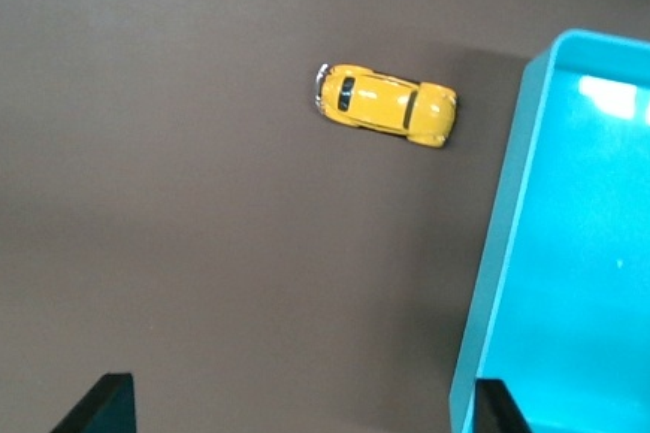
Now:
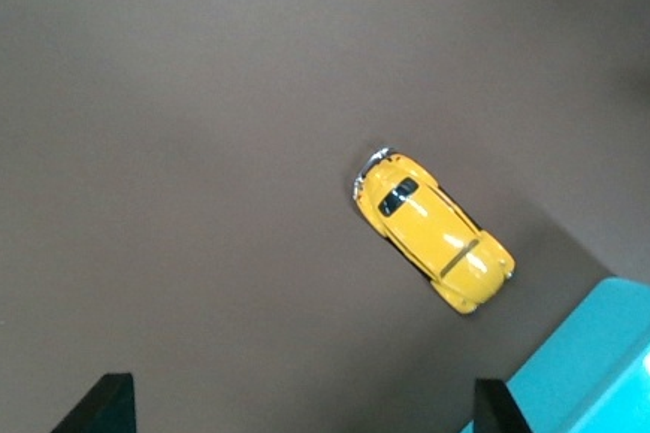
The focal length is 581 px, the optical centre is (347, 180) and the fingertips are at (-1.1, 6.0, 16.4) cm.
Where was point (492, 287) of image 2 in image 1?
[448, 116]
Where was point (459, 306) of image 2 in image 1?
[434, 143]
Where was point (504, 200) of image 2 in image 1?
[425, 53]
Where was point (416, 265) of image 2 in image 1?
[389, 132]
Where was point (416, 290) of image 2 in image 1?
[400, 150]
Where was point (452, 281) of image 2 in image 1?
[417, 128]
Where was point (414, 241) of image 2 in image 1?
[378, 117]
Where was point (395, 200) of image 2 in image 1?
[345, 97]
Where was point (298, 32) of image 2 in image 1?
[220, 26]
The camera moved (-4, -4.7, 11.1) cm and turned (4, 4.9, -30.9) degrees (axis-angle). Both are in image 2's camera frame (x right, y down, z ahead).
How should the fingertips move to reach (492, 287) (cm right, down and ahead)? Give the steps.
In image 1: (448, 116)
Lens distortion: small
Without the rotation = (448, 116) rotated by (-4, -4.9, 30.9) degrees = (407, 202)
Disparity in x = 407 − 492 = -85 px
Pixels from centre = 407 − 347 = 60 px
Depth = (focal length × move right − pixels from centre × move ahead) / disparity = (581 × (-4) − 60 × 11.1) / (-85) = (-2324 − 666) / (-85) = -2990 / (-85) = 35.2 cm
Right of the camera = (x − centre x) × depth / focal length = (492 − 347) × 35.2 / 581 = 8.8 cm
Down from the camera = (y − centre y) × depth / focal length = (287 − 180) × 35.2 / 581 = 6.5 cm
Offset = (right, down, depth) − fingertips = (8.8, 6.5, 35.2) − (-1.1, 6.0, 16.4) = (9.9, 0.5, 18.8) cm
Between the fingers? no
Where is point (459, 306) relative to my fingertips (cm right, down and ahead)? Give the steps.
In image 1: (434, 143)
Lens distortion: small
Without the rotation = (434, 143) rotated by (-4, -4.9, 30.9) degrees = (382, 218)
Disparity in y = 218 − 306 = -88 px
Pixels from centre = 218 − 180 = 38 px
Depth = (focal length × move down − pixels from centre × move ahead) / disparity = (581 × (-4.7) − 38 × 11.1) / (-88) = (-2730.7 − 421.8) / (-88) = -3152.5 / (-88) = 35.8 cm
Right of the camera = (x − centre x) × depth / focal length = (459 − 347) × 35.8 / 581 = 6.9 cm
Down from the camera = (y − centre y) × depth / focal length = (306 − 180) × 35.8 / 581 = 7.8 cm
Offset = (right, down, depth) − fingertips = (6.9, 7.8, 35.8) − (-1.1, 6.0, 16.4) = (8.0, 1.8, 19.4) cm
Between the fingers? no
